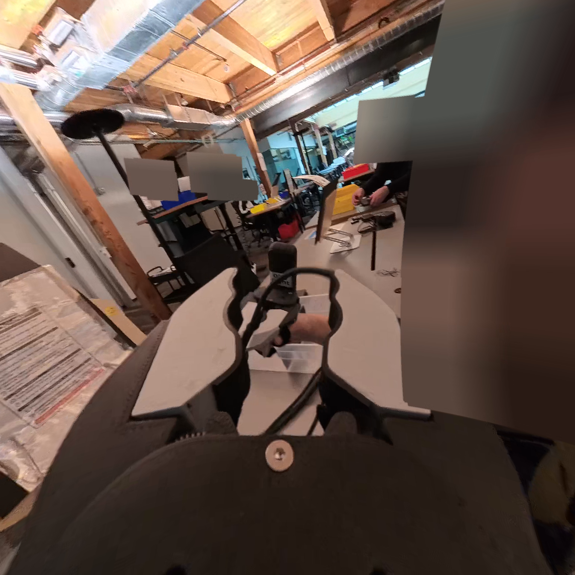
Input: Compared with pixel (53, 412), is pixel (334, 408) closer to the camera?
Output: yes
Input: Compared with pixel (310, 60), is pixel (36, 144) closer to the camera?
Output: yes
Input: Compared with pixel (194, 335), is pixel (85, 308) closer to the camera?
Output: no
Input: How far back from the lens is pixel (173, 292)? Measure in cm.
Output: 276.3
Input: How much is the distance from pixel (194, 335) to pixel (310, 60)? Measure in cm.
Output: 666.4
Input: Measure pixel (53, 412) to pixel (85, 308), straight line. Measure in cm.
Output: 19.7
